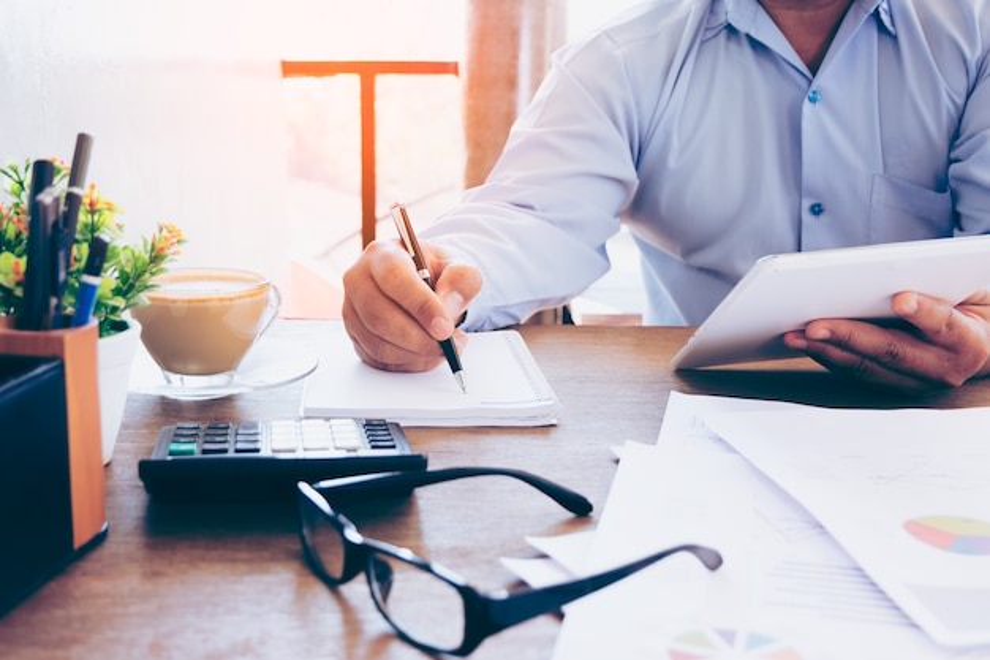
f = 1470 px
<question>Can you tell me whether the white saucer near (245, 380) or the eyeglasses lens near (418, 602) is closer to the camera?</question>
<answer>the eyeglasses lens</answer>
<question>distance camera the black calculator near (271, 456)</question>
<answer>72.1 cm</answer>
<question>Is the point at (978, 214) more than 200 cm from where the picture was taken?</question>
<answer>no</answer>
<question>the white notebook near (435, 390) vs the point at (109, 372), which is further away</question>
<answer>the white notebook near (435, 390)</answer>
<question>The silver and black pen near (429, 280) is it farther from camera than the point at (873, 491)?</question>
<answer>yes</answer>
